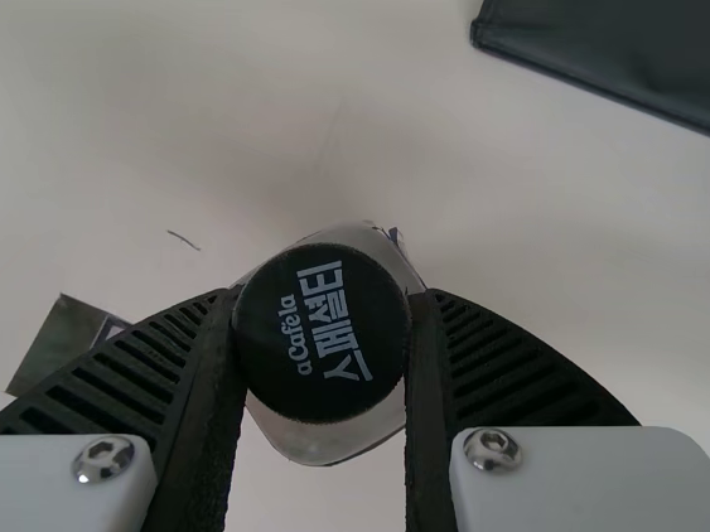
foreground pick, the spot at (146, 42) vs the spot at (250, 435) - the spot at (250, 435)
sensor-to-spot at (227, 189) distance - 29.7 centimeters
the spot at (467, 135) range from camera - 30.7 centimeters
the spot at (536, 238) depth estimate - 29.2 centimeters
